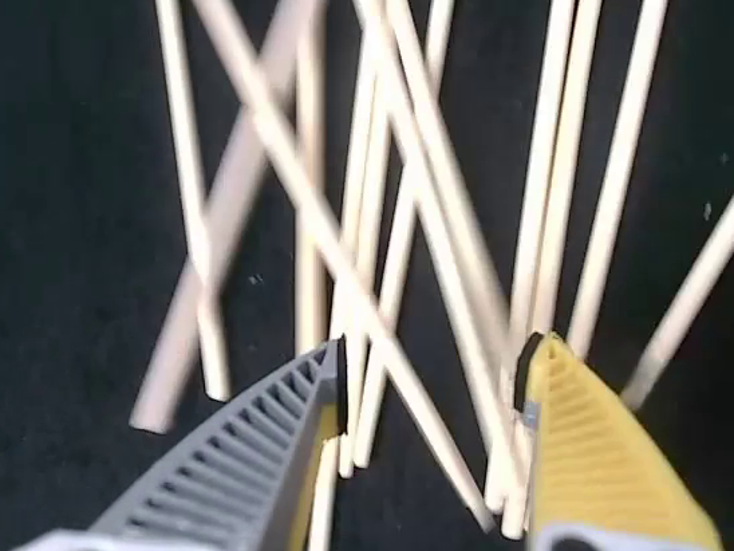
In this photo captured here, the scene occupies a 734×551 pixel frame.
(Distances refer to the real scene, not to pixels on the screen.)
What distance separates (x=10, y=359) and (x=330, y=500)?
121mm

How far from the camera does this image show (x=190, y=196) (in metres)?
0.191

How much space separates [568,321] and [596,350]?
0.010 meters

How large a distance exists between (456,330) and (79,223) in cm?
12.8

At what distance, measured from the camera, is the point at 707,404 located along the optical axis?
0.495ft

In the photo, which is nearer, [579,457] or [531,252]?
[579,457]

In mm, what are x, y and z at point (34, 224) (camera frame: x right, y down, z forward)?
(-113, -17, 209)

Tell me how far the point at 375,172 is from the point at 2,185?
0.137 meters

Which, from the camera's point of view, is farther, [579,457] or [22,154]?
[22,154]

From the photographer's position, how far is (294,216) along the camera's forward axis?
0.184 meters

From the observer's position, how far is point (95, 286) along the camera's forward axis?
20.0cm

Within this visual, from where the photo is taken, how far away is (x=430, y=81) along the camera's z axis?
0.170m

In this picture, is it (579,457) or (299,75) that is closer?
(579,457)

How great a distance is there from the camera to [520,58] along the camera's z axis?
0.168m

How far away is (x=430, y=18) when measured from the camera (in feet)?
0.565

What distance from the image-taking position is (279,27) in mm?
187

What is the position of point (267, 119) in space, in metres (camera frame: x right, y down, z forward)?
(-0.030, -0.047, 0.185)

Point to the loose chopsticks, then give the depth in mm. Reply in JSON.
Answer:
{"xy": [391, 153], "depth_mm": 170}
